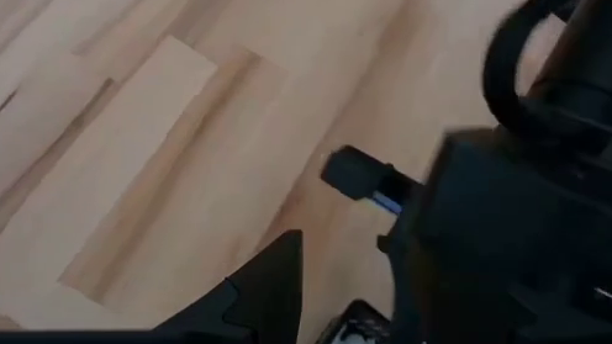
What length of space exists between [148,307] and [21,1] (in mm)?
220

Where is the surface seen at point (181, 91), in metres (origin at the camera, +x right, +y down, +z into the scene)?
(-0.087, -0.057, 0.288)

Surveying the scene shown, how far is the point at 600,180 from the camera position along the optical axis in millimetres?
105

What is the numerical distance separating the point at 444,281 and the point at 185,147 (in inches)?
9.25

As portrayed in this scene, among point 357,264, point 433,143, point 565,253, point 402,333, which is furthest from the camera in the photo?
point 433,143

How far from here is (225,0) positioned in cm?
31.0

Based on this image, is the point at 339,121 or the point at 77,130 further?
the point at 339,121

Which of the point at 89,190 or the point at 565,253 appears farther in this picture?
the point at 89,190

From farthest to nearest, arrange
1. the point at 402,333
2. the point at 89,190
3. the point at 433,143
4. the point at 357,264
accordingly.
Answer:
the point at 433,143 → the point at 357,264 → the point at 89,190 → the point at 402,333

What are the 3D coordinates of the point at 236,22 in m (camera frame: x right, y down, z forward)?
(-0.053, -0.113, 0.308)

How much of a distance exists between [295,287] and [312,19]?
10.91 inches

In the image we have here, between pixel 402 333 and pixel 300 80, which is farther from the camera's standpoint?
pixel 300 80

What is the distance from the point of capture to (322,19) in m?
0.33

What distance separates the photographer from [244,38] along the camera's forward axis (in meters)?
0.31

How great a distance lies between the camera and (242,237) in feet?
0.91

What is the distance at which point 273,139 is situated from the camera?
29.7 centimetres

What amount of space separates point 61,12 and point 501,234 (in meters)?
0.31

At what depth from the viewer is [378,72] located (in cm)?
32.9

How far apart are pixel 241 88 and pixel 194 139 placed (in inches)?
2.05

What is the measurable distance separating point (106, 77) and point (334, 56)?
16.7cm

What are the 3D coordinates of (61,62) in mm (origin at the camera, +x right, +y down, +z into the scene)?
(-163, -73, 273)

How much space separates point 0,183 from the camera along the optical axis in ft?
0.82

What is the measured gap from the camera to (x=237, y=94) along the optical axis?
0.30m
